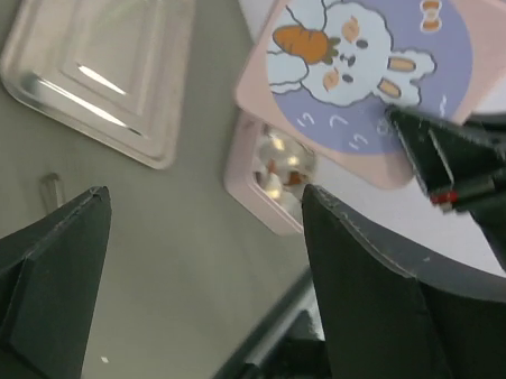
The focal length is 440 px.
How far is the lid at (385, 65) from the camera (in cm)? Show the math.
True size ≈ 17.8 cm
Opposite edges: (271, 11), (473, 108)
Apparent size = √((473 - 271)² + (108 - 11)²) = 224 px
Depth = focal length · true size / apparent size = 440 · 17.8 / 224 = 35.0 cm
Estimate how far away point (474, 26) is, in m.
0.32
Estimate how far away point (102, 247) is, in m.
0.14
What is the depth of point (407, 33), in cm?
33.5
